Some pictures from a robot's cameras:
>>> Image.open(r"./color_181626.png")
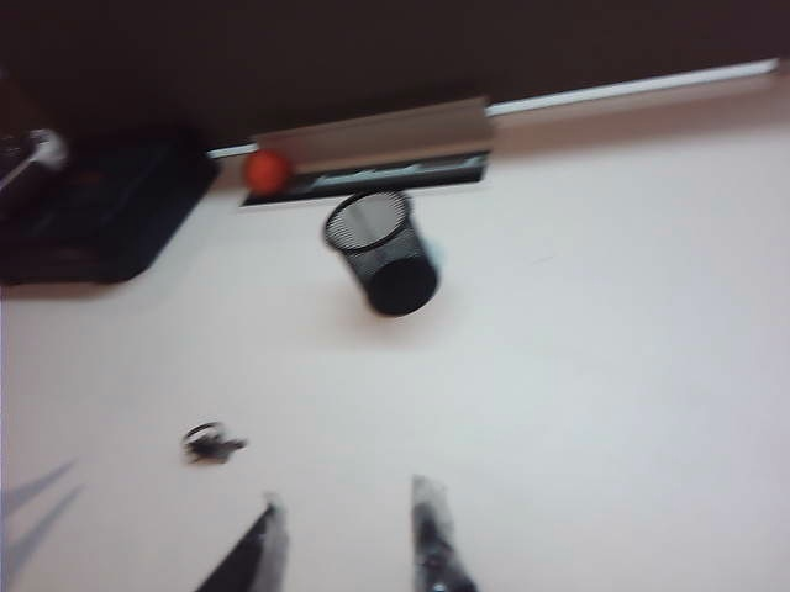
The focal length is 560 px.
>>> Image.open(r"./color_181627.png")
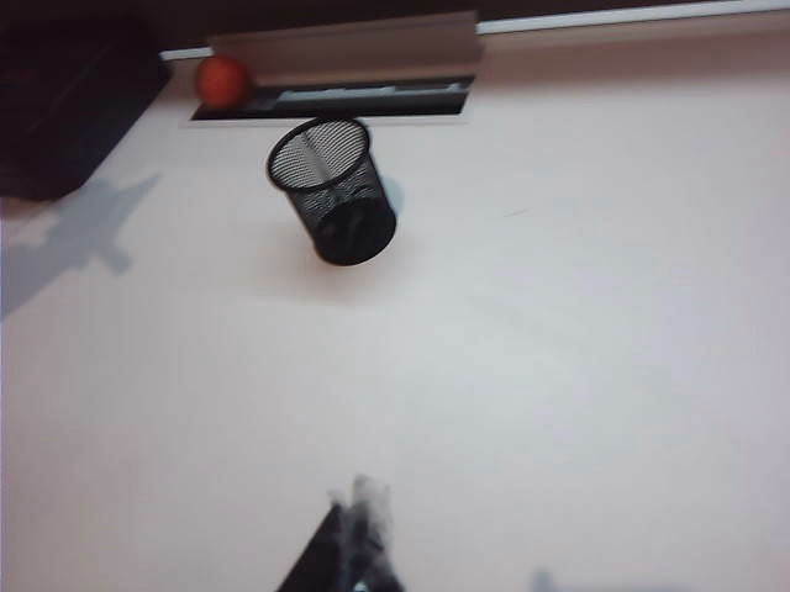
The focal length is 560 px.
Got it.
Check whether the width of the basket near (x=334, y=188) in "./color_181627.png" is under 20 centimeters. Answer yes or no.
Yes.
